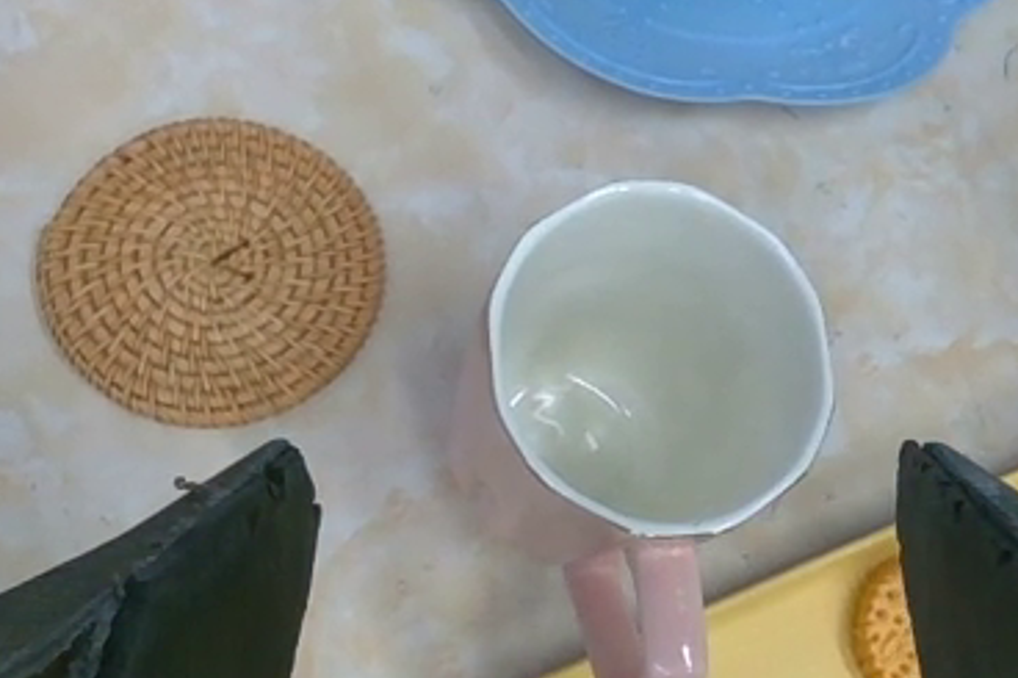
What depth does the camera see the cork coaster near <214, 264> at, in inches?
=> I'd say 14.2 inches.
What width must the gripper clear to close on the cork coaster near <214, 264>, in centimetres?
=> Roughly 9.8 centimetres.
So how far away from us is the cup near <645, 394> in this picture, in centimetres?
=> Depth: 36.6 centimetres.
